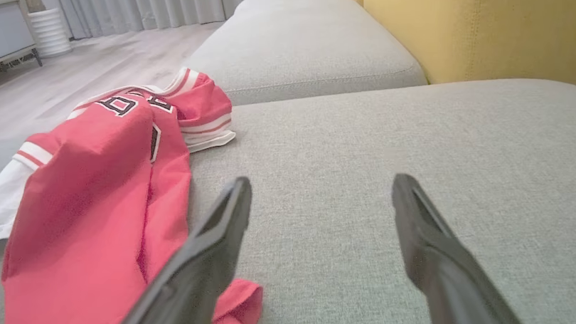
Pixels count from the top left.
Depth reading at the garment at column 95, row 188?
10.2 inches

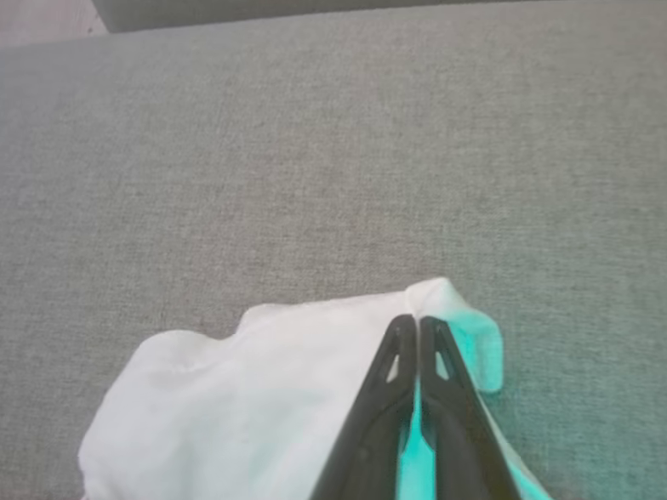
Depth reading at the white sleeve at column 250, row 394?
4.5 inches

